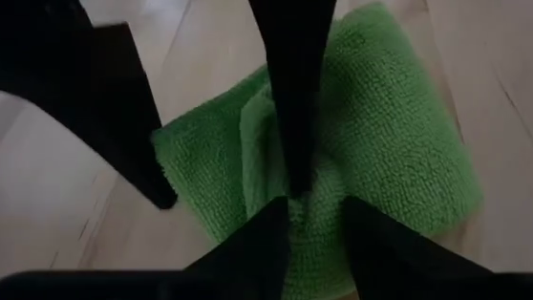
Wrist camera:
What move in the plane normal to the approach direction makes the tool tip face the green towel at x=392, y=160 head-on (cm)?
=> right by 2.6 centimeters, up by 1.7 centimeters
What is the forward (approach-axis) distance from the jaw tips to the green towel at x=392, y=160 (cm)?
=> around 0.9 centimeters
